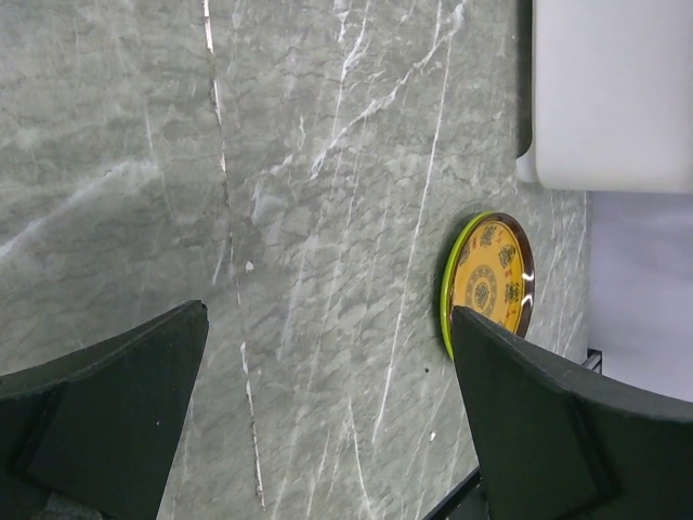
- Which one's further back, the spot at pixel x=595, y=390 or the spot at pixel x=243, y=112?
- The spot at pixel x=243, y=112
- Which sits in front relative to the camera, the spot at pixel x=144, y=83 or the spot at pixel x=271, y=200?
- The spot at pixel x=144, y=83
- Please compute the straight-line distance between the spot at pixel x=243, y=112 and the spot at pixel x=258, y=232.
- 64 millimeters
